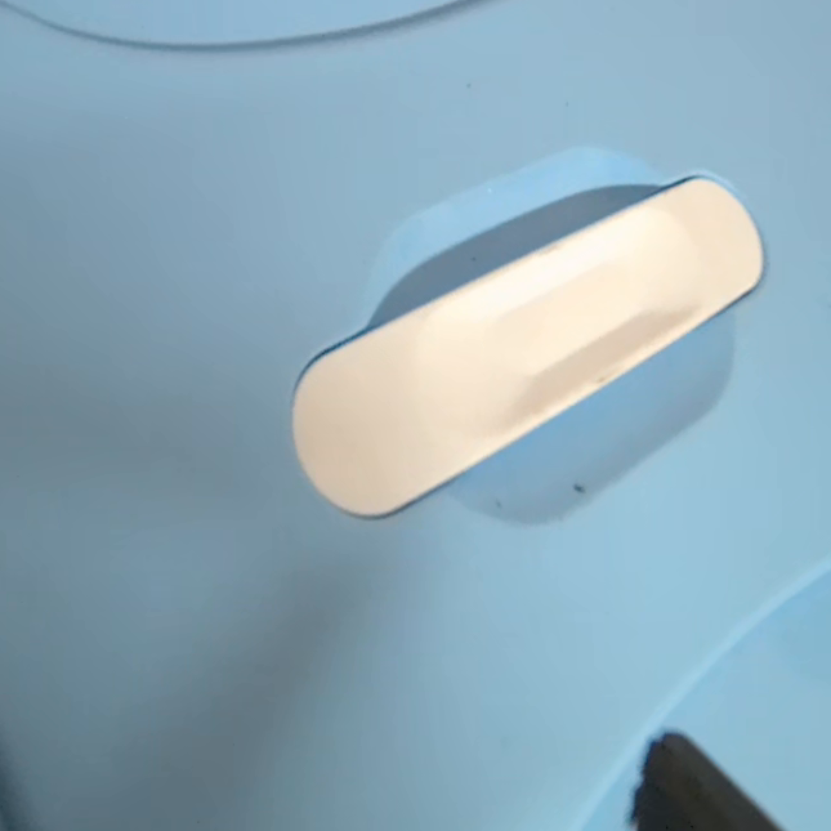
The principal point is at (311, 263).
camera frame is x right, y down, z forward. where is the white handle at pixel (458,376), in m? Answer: (0.027, 0.012, 0.140)
